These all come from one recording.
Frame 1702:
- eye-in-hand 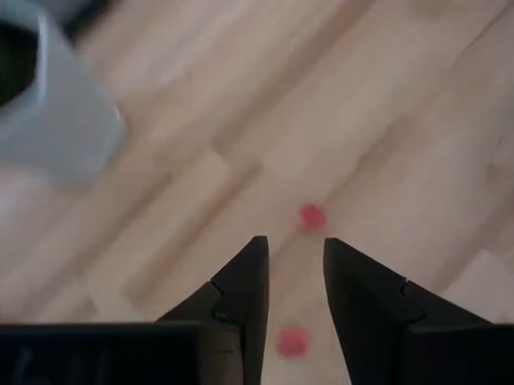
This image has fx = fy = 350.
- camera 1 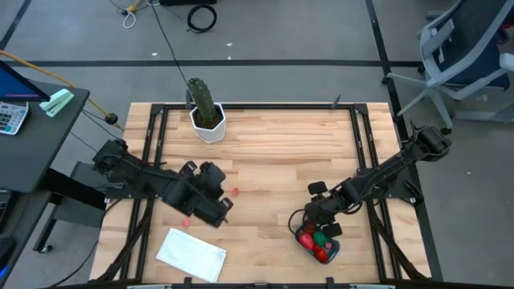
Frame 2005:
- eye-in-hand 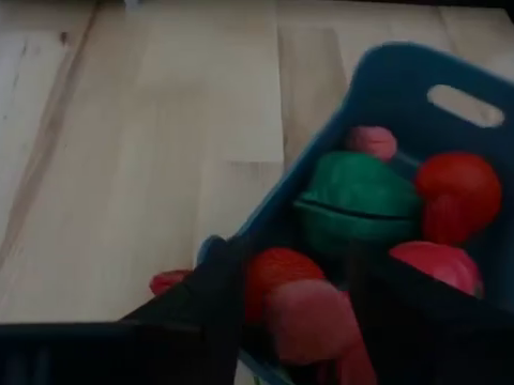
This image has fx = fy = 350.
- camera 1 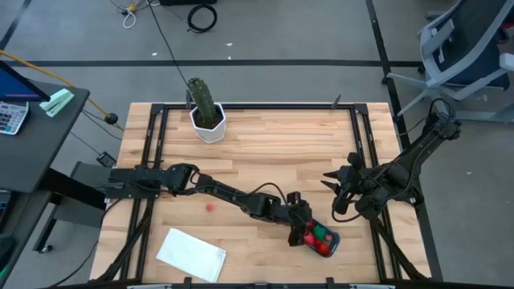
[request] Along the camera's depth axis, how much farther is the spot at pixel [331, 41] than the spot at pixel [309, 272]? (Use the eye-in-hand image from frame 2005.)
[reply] 12.4 centimetres.
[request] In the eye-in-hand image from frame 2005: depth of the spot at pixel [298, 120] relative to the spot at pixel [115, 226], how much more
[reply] 4.2 centimetres.
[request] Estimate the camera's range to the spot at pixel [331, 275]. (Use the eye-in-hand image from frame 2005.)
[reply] 15.5 centimetres.
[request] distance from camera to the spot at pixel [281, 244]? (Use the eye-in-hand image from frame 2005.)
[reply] 16.2 centimetres.
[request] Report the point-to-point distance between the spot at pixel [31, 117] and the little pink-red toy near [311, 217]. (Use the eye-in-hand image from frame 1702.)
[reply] 26.2 centimetres.
